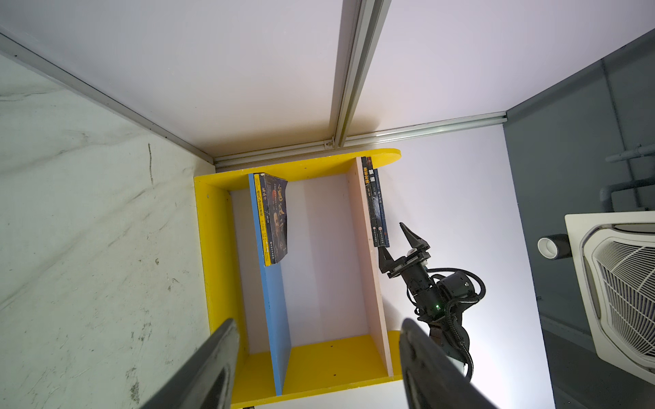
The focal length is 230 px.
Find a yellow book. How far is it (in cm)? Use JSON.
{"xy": [258, 185], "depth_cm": 56.0}
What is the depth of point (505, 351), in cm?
73.3
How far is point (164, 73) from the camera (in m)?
0.34
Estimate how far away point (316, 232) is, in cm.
75.3
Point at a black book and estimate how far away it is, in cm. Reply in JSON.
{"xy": [365, 159], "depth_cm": 57.1}
